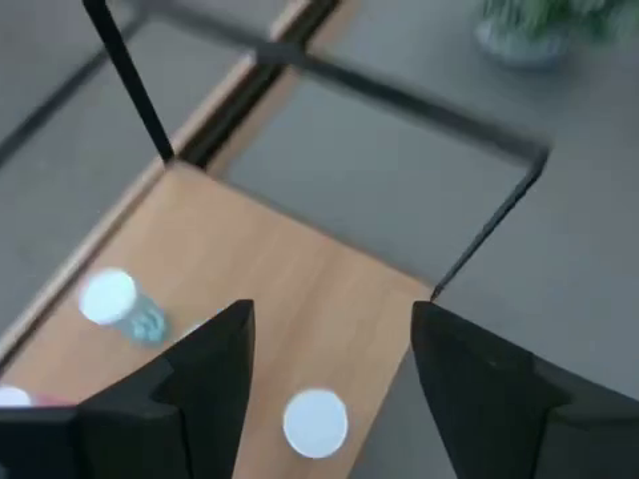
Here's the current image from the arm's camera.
**Question:** If you subtract the horizontal image position of the round white cap located at 316,414 from that of the plant located at 603,19, measured from the left edge, is the result positive?
**Answer:** Yes.

**Question:** With the camera held level facing south, which way from centre lies the plant located at 603,19, west or east?
**Answer:** West.

